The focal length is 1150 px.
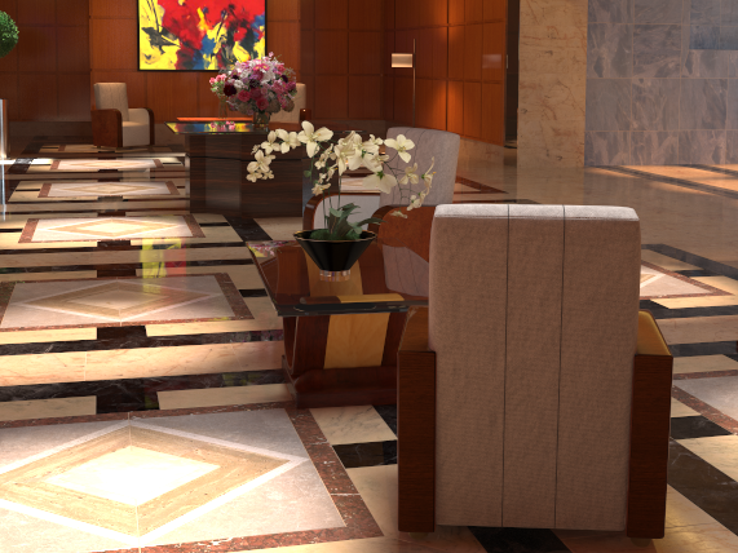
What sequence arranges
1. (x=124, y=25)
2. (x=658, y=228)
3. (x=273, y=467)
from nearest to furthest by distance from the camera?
(x=273, y=467), (x=658, y=228), (x=124, y=25)

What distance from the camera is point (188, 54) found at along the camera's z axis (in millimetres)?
17670

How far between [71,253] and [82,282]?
1.06m

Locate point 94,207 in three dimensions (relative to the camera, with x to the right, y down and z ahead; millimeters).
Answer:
(-2459, -628, 10390)

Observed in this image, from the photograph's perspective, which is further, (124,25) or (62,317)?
(124,25)

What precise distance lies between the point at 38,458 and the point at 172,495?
2.00ft

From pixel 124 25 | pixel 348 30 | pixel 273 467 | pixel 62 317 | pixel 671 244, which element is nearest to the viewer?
pixel 273 467

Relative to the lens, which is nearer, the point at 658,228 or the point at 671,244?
the point at 671,244

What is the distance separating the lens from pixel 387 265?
4792 millimetres

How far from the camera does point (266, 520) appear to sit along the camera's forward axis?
11.3ft

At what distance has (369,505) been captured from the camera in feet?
11.6

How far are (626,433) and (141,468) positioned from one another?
1637mm

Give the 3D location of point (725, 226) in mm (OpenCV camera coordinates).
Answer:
(2947, -408, 9350)

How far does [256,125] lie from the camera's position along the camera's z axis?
10.2 m

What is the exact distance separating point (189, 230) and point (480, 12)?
761 centimetres

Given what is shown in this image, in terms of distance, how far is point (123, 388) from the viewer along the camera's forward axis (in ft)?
15.7

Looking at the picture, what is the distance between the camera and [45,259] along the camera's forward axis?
7753mm

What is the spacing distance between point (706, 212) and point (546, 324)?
765 centimetres

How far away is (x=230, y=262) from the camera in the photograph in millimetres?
7629

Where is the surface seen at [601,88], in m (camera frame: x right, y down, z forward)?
(3.00, -2.42, 14.52)

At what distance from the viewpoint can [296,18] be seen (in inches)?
708

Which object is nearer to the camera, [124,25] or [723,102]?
[723,102]

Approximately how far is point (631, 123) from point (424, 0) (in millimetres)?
4725
